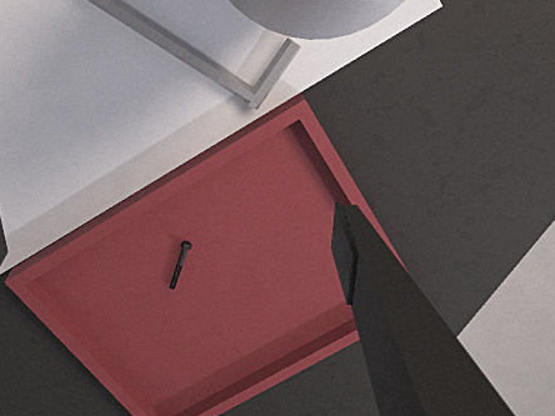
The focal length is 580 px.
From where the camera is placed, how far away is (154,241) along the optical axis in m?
0.274

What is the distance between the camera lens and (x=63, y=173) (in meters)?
0.254

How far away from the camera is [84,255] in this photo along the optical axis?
27.3 centimetres

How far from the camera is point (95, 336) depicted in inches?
11.56

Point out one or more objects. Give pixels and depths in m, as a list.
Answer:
- tray [229,281]: 0.289 m
- bolt [180,262]: 0.276 m
- hex key [190,53]: 0.232 m

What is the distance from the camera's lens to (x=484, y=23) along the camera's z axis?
25.0 cm

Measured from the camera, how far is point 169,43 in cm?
22.9

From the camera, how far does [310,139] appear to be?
10.27 inches

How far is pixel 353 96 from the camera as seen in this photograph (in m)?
0.258
